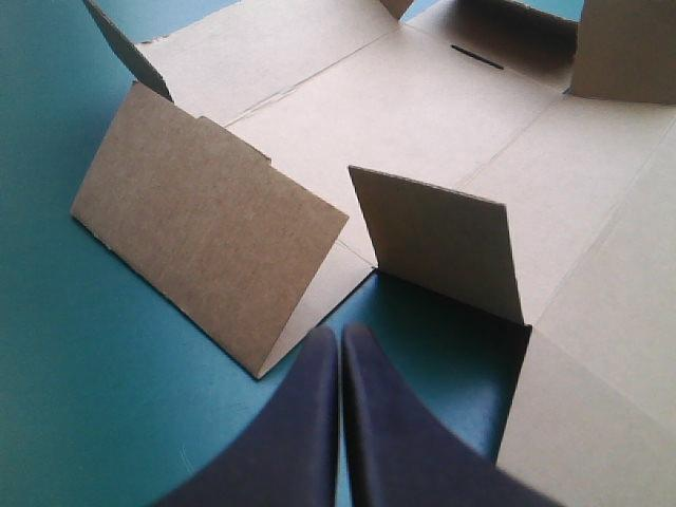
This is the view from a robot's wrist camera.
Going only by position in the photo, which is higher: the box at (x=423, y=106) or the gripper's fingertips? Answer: the box at (x=423, y=106)
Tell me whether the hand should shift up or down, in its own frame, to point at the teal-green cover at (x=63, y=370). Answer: down
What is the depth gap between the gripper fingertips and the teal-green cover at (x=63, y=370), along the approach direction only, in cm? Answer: 13.9 cm
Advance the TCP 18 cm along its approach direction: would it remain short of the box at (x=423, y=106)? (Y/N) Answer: Y
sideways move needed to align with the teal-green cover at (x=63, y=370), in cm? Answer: 14.6 cm to the left
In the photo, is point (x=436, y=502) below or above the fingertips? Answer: below
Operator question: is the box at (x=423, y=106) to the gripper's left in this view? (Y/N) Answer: N
